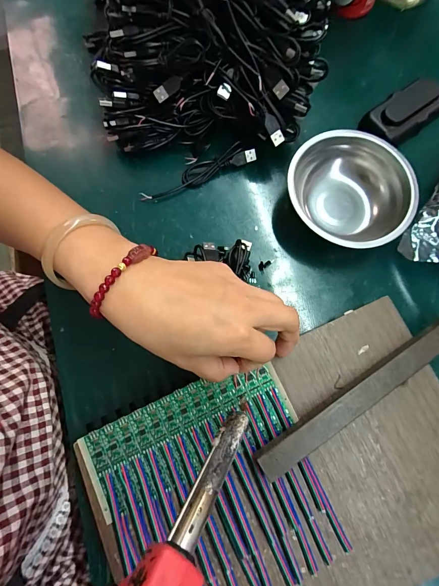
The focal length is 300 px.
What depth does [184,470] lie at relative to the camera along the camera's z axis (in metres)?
0.24

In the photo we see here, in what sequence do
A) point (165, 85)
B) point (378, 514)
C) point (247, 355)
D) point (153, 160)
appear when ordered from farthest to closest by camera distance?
point (153, 160), point (165, 85), point (378, 514), point (247, 355)

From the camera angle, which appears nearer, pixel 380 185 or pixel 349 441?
pixel 349 441

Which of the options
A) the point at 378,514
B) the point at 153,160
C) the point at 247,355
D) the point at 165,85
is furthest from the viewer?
the point at 153,160

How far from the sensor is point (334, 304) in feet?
1.02

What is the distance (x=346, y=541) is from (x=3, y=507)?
0.846 ft

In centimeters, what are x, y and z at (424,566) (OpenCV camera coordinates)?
(15.4, 20.5, 22.8)

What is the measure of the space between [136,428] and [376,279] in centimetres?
27.3

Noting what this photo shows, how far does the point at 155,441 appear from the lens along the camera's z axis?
0.24 meters

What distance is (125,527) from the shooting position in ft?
0.74

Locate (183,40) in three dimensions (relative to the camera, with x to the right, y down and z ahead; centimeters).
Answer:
(-3.4, -23.7, 28.5)

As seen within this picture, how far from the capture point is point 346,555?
0.23 metres

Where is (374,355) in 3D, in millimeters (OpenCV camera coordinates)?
(137, 55, 268)

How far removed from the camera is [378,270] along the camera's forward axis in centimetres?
32.1

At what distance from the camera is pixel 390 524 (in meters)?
0.23

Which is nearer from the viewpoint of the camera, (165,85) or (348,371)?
(348,371)

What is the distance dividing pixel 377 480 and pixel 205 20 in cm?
41.6

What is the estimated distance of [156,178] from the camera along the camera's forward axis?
0.34 m

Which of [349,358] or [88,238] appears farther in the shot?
[349,358]

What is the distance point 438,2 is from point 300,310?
49.1cm

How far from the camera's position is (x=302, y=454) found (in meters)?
0.23

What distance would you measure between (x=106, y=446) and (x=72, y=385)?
0.241 ft

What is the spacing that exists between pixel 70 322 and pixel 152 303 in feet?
0.47
